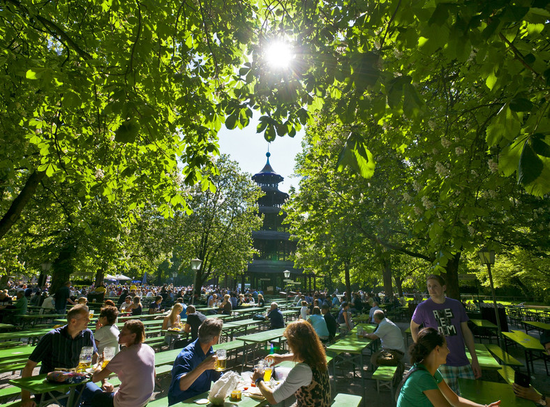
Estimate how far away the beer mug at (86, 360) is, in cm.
368.2
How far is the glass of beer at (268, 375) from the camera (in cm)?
339.5
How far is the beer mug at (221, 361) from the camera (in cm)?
326.8
